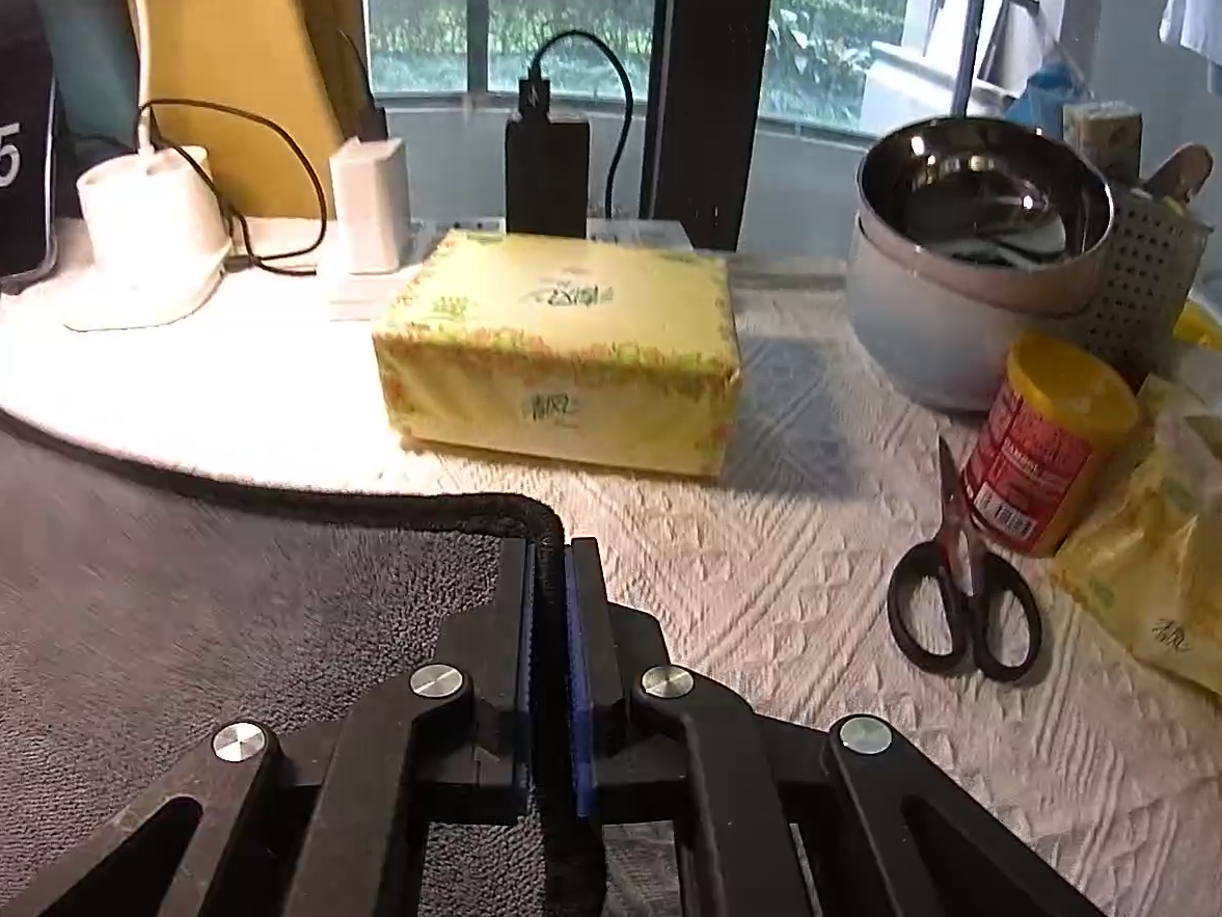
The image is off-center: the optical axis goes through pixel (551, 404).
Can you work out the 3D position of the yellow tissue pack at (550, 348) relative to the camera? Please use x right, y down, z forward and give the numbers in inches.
0.1, -0.5, 7.8
